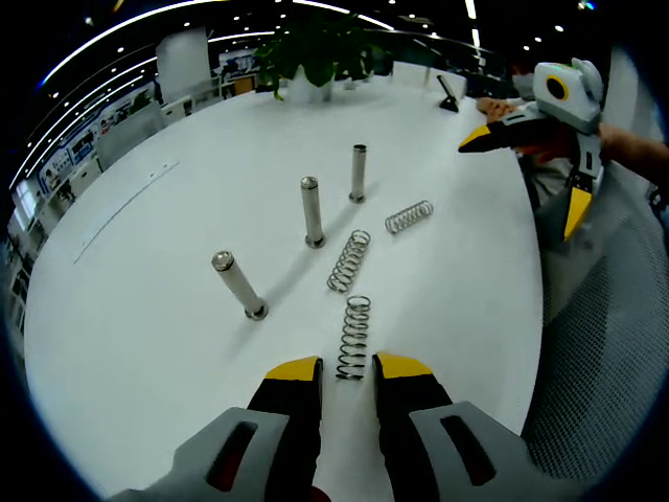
Ranking the surface at (x=470, y=312) and the surface at (x=469, y=400) by depth, the farther comes out as the surface at (x=470, y=312).
The camera sees the surface at (x=386, y=275) at a depth of 0.166 m.
The range from the camera to the surface at (x=179, y=315) is 0.137 m.
The depth at the surface at (x=231, y=198) is 0.229 m.
In camera coordinates, the surface at (x=417, y=271) has a depth of 0.169 m.
Measured from the camera, the surface at (x=223, y=338) is 0.130 m away.
The estimated distance from the surface at (x=179, y=315) to the surface at (x=231, y=198) is 0.146 m.
Between the surface at (x=469, y=400) and the surface at (x=223, y=338), the distance is 0.171 m.
